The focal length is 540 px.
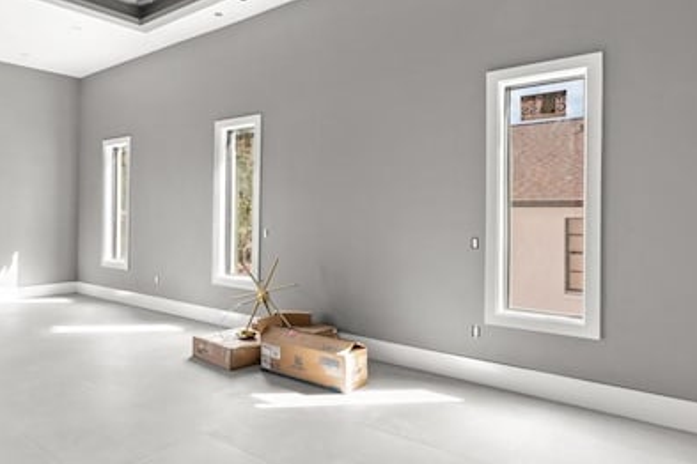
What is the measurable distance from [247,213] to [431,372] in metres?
2.86

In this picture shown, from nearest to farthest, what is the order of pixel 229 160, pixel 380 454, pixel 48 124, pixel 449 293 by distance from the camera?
pixel 380 454
pixel 449 293
pixel 229 160
pixel 48 124

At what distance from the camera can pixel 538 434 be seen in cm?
362

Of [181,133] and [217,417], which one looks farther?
[181,133]

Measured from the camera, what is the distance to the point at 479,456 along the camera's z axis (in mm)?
3271

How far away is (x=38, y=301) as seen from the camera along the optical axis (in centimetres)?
752

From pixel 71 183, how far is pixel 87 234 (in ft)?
3.03

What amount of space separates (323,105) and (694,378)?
12.0 ft

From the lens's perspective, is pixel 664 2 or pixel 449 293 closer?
pixel 664 2

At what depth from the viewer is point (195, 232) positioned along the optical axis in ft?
22.0

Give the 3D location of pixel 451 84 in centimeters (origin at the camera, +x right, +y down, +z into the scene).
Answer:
(84, -125, 465)

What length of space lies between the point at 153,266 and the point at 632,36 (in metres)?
5.98

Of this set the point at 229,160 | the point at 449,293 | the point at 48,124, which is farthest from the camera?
the point at 48,124

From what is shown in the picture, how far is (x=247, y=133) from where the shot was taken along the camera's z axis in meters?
6.36

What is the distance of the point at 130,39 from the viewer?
21.8 ft

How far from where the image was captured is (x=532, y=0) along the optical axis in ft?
13.9

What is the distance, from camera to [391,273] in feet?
16.5

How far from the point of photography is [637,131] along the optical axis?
12.7 ft

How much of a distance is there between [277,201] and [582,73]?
3.11 meters

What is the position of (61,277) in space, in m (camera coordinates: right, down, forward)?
(-4.67, 0.74, 8.32)

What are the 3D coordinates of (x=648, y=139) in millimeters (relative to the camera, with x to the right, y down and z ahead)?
(1941, -624, 3834)

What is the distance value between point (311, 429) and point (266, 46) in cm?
411

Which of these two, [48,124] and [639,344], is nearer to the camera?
[639,344]
